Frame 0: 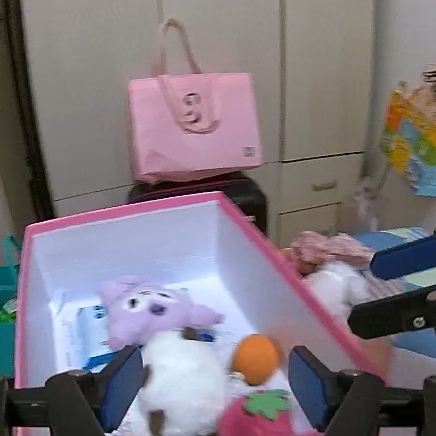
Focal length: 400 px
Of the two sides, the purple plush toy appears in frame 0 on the left.
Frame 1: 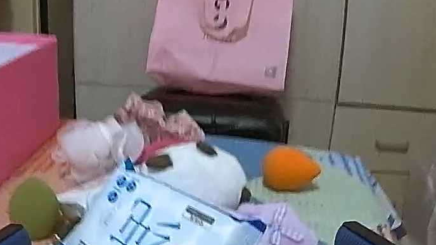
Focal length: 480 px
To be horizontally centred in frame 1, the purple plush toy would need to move left.
